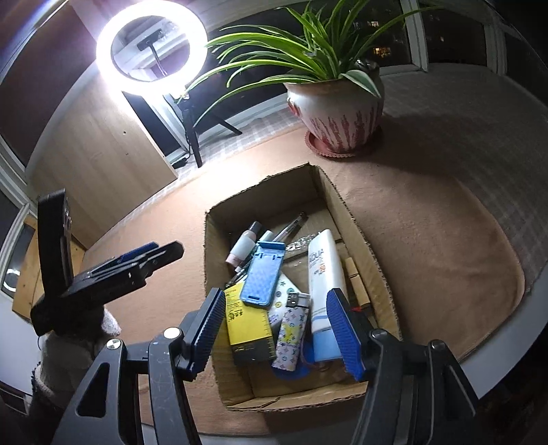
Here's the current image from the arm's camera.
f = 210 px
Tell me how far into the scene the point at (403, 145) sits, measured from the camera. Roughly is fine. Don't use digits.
Thirty centimetres
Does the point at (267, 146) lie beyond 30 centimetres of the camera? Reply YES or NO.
YES
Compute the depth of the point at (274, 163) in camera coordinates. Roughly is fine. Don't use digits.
Thirty-nine centimetres
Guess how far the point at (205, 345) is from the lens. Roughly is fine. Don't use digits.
Eight centimetres
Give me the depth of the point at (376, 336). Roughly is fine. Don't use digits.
Seven centimetres
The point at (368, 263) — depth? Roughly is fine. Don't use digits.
Nineteen centimetres
